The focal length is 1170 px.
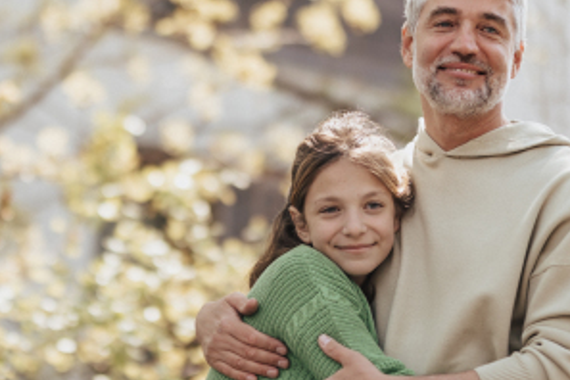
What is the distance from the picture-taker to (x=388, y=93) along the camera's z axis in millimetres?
9508

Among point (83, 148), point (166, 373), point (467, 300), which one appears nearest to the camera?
point (467, 300)

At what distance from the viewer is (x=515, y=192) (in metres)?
2.45

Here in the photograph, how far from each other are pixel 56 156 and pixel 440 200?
4823 millimetres

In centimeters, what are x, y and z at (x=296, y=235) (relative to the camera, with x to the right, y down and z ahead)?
(3, 10, 271)

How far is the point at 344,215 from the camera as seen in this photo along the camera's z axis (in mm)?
2525

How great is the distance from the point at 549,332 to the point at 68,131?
6041 mm

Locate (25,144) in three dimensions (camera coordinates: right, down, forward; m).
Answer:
(-1.77, -0.31, 7.97)

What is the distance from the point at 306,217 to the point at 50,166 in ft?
15.1

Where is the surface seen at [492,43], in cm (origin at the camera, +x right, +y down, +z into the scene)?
(45, -32, 255)

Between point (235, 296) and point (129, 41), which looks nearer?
point (235, 296)

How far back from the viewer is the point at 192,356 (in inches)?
234

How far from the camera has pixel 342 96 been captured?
921cm

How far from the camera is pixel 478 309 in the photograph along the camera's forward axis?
2371 millimetres

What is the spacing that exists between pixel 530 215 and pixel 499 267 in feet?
0.40

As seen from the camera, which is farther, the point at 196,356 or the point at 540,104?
the point at 540,104

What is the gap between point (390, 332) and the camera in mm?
2478

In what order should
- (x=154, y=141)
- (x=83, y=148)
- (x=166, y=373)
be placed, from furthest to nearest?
(x=154, y=141) > (x=83, y=148) > (x=166, y=373)

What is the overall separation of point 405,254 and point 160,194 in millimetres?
3575

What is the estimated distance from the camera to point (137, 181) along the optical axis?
633cm

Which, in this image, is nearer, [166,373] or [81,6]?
[166,373]

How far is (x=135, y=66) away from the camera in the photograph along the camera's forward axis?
7.62 metres

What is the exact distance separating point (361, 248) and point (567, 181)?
1.48 ft
